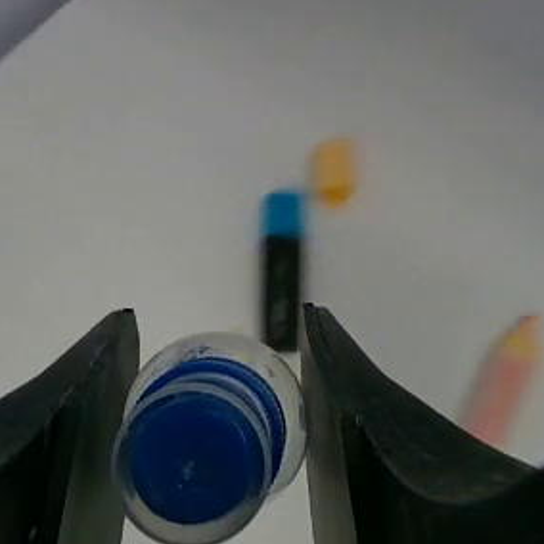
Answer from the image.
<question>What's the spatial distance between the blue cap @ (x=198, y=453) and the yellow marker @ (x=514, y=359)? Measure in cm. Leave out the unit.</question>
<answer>32.7</answer>
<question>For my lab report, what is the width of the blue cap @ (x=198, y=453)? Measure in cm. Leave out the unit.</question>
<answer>1.9</answer>
